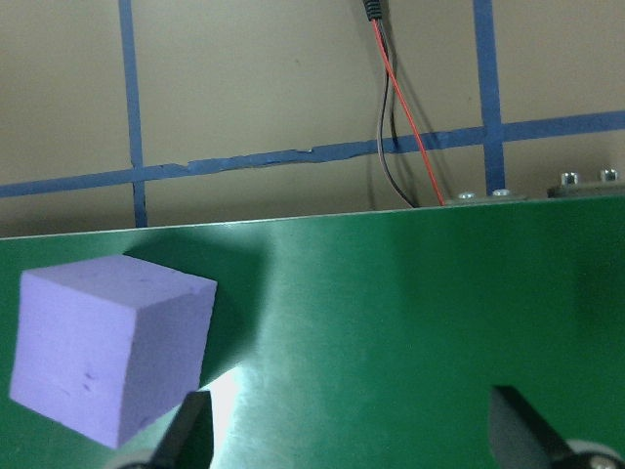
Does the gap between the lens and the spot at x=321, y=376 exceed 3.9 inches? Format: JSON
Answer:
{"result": true}
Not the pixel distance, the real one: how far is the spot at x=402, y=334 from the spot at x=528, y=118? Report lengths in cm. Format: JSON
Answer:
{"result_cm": 14.1}
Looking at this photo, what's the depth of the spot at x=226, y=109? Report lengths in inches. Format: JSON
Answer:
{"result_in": 11.8}
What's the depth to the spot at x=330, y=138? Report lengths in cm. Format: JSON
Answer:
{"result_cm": 28.1}
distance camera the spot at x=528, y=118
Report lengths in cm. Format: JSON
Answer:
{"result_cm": 24.8}
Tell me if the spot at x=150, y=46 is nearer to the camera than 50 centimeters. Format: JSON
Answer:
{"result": true}
